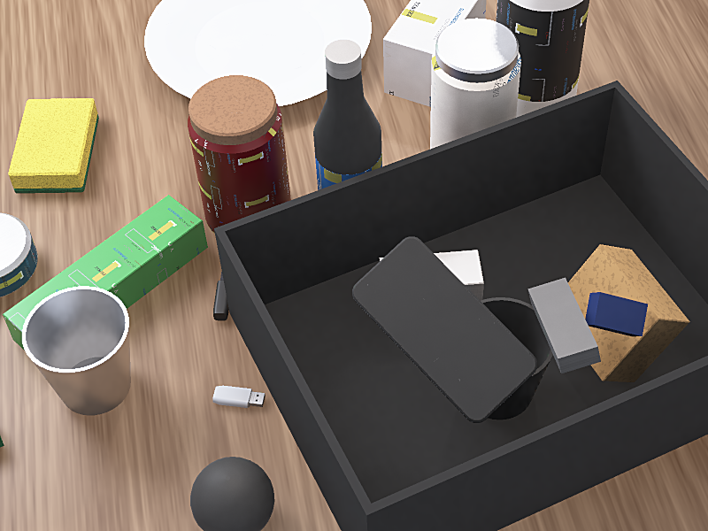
Input: Between the sponge at pixel (x=54, y=146) and the block at pixel (x=616, y=314), what's closest to the camera? Answer in JSON.
Output: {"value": "block"}
Input: So which is further, the spot at (x=2, y=259) or the plate at pixel (x=252, y=42)? Answer in JSON.
Output: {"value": "plate at pixel (x=252, y=42)"}
Input: The box at pixel (x=419, y=44): more than 270 cm from the lens or not? Answer in JSON.
Output: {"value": false}
Input: Work out how far the spot at (x=149, y=519) is from the camera's viewpoint. Measure in cm. No need to be exact. Answer in JSON.
Output: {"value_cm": 102}
Input: Can you tell how far the spot at (x=217, y=331) is from the camera (cm)? No need to be exact. Answer in JSON.
Output: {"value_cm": 114}
Input: How far is the spot at (x=537, y=260) from where the picture was taken (cm)? No need to be exact. Answer in JSON.
Output: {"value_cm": 118}
Input: Any idea how far the block at pixel (x=616, y=314) is from the plate at pixel (x=252, y=42) (cm)? No need to be exact. Answer in JSON.
Output: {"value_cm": 58}
Input: 87 cm — is the spot at (x=691, y=201) closer than that to the camera? Answer in JSON.
Output: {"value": false}
